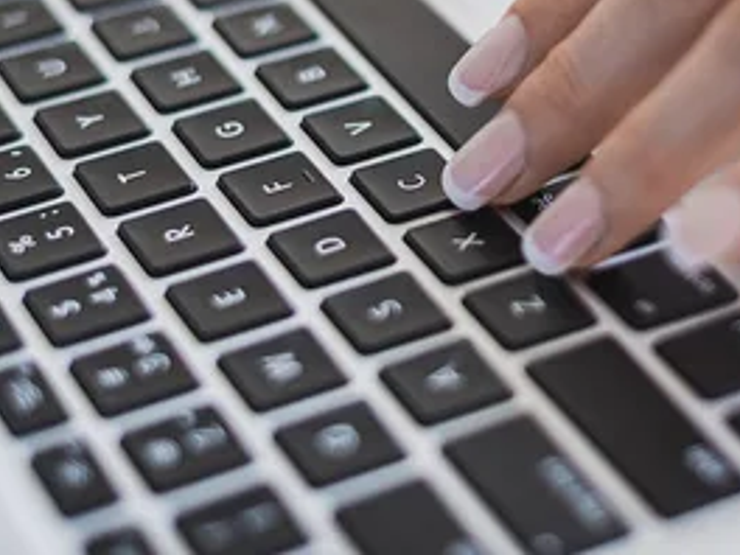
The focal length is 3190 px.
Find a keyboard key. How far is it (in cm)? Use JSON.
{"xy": [637, 427], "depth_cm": 52.9}
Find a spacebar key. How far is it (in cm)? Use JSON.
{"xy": [385, 26], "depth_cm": 64.4}
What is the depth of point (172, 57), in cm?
63.2
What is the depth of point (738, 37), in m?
0.570
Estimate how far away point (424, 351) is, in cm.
54.6
